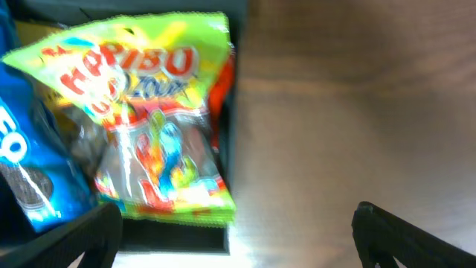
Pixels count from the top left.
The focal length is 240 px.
Prompt: Determine if the blue packet near <42, 174> is positioned left of the end effector.
(A) Yes
(B) No
Response: (A) Yes

Prompt: Determine if the Haribo bag near <132, 66> is positioned left of the end effector.
(A) Yes
(B) No
Response: (A) Yes

Prompt: Please report the distance between the lens and the Haribo bag near <132, 66>.
(A) 5.5 centimetres
(B) 16.2 centimetres
(C) 9.4 centimetres
Response: (B) 16.2 centimetres

Prompt: Tell me whether the Haribo bag near <132, 66> is above or below the gripper axis in the wrist view, and how far.
(A) up: 4.4 centimetres
(B) down: 4.4 centimetres
Response: (A) up: 4.4 centimetres

